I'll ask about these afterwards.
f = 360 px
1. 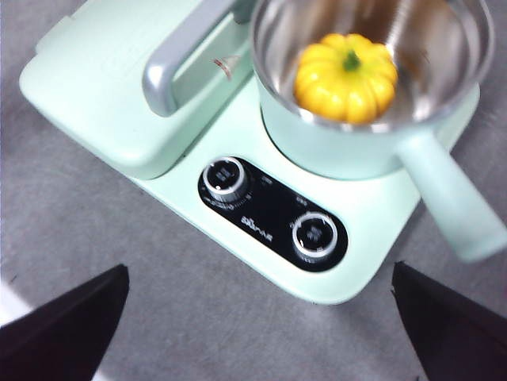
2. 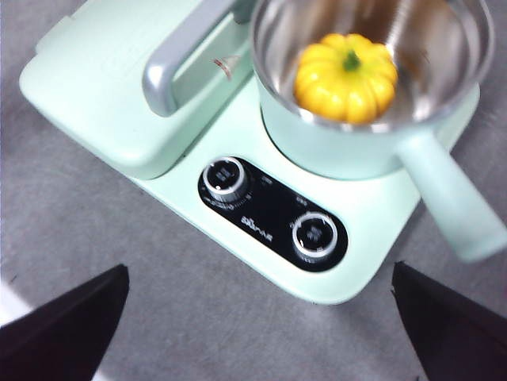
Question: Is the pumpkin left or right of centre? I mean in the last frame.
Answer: Right.

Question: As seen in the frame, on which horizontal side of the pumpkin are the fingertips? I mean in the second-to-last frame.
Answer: Left.

